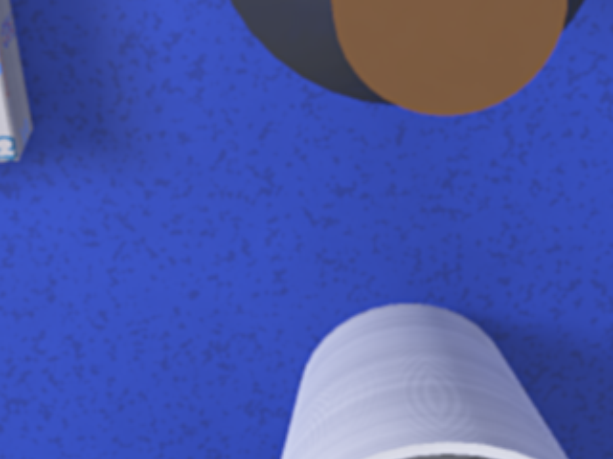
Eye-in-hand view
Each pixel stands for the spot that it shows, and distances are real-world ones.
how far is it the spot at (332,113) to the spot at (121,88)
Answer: Around 5.7 cm
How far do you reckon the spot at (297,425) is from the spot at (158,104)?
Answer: Around 9.5 cm
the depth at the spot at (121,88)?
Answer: Around 37.5 cm
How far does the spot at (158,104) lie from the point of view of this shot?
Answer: Around 37.7 cm
